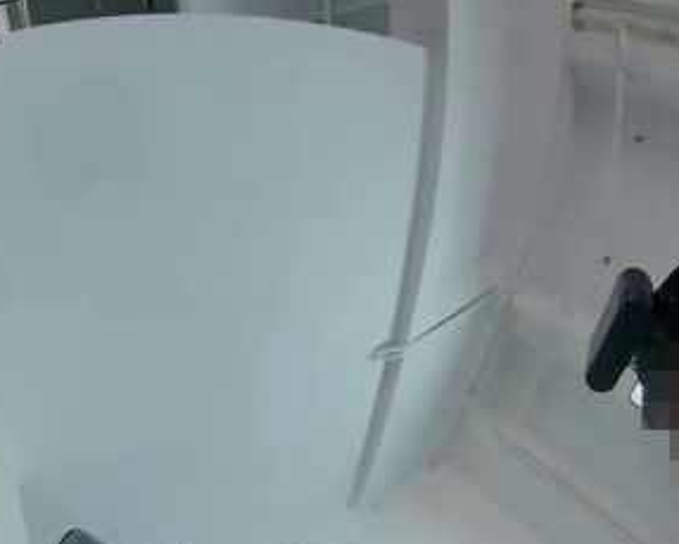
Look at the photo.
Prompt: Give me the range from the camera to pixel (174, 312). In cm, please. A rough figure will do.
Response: 74 centimetres

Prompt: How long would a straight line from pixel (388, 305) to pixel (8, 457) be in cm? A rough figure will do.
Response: 130 centimetres

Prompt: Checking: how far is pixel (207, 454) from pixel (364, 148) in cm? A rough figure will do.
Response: 102 centimetres

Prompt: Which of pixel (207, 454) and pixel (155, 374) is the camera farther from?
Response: Pixel (207, 454)

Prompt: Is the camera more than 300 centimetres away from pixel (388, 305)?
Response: No

